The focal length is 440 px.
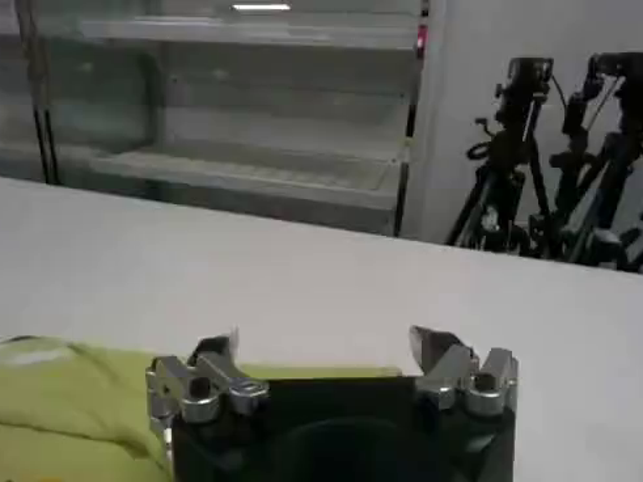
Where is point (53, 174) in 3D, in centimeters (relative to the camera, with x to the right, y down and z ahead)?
(-73.5, -18.1, 117.6)

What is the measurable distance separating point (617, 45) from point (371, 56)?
0.729 metres

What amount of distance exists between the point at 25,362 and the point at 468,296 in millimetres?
415

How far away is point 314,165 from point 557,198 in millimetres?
663

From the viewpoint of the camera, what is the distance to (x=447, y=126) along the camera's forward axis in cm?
143.8

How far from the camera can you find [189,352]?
1.170 ft

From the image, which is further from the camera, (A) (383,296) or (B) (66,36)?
(B) (66,36)

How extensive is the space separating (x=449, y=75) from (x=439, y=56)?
70 millimetres

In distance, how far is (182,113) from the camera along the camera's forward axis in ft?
4.983

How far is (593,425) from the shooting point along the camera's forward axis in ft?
1.020

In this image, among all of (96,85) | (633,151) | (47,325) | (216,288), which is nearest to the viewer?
(47,325)

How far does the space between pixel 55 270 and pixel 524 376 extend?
0.484 meters

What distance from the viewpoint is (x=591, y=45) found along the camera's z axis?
1.304 m

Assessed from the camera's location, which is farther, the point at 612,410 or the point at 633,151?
the point at 633,151

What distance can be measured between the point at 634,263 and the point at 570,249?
0.280 meters

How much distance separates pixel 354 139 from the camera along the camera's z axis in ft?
4.563

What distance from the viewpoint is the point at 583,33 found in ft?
4.263

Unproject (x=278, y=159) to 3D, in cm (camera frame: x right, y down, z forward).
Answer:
(-13.6, -25.6, 136.6)

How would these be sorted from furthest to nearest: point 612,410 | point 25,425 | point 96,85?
point 96,85 > point 612,410 > point 25,425

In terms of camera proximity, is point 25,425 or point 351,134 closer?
point 25,425

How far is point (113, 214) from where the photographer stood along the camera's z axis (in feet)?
2.105

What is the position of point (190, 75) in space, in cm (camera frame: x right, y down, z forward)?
(-44.3, -55.8, 146.6)

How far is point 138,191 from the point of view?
60.98 inches
